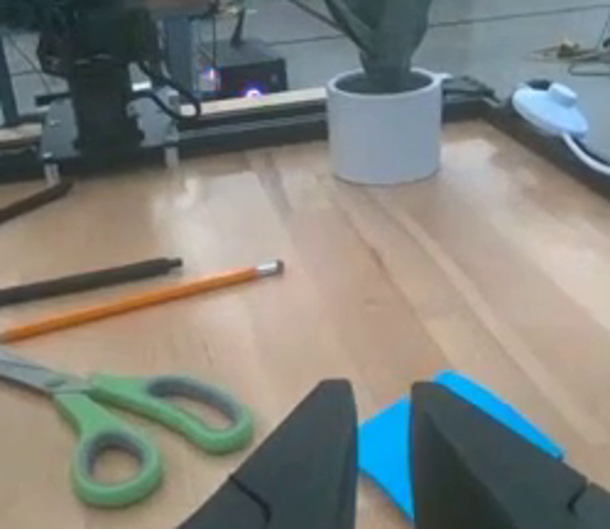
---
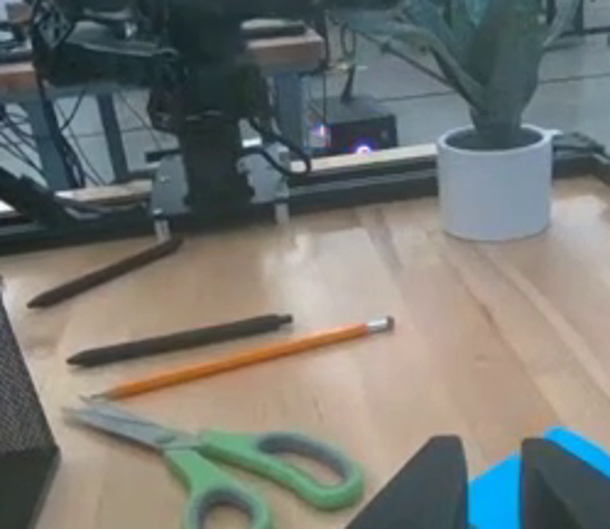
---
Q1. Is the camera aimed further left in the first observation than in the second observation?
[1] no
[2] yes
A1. 1

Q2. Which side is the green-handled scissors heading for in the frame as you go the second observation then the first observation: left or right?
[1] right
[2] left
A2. 2

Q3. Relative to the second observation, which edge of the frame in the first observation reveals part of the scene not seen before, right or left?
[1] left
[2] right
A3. 2

